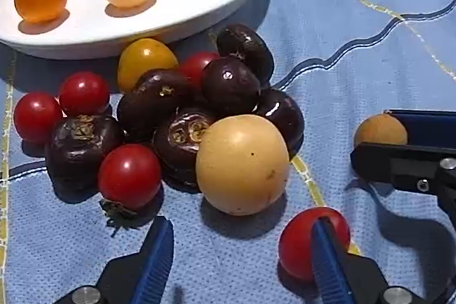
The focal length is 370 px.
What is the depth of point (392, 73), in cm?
23.5
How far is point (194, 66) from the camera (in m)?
0.20
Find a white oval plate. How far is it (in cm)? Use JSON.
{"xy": [186, 15], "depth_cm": 22.1}
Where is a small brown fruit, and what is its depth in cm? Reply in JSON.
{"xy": [380, 131], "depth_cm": 16.1}
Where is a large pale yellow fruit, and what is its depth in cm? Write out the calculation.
Location: (243, 164)
Edge pixels: (233, 216), (252, 115)
Apparent span = sqrt((252 - 233)^2 + (216 - 115)^2) = 103 px
Actual span: about 4.3 cm
Depth = focal length * actual span / apparent span = 370 * 4.3 / 103 = 15.4 cm
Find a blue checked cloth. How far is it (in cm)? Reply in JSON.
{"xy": [367, 28], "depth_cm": 27.4}
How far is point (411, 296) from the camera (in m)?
0.07
